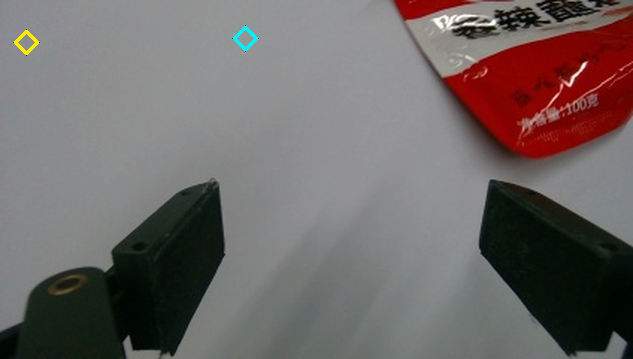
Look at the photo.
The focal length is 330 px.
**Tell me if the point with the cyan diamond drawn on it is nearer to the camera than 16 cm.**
No

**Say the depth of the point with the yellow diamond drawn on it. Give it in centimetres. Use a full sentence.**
From where the picture was taken, the point with the yellow diamond drawn on it is about 23.4 cm away.

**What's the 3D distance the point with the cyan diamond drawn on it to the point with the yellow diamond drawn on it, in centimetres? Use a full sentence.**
As the crow flies, the point with the cyan diamond drawn on it to the point with the yellow diamond drawn on it is 16.4 cm.

